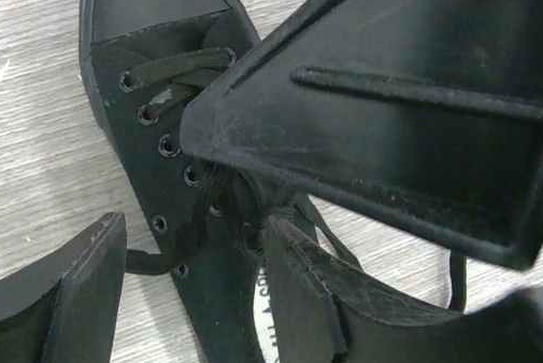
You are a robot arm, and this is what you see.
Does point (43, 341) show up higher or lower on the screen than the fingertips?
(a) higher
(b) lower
(b) lower

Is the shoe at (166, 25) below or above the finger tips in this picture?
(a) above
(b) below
(a) above

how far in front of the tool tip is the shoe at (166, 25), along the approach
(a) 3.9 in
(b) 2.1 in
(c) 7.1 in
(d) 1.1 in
(a) 3.9 in

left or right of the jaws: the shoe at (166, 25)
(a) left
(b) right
(a) left

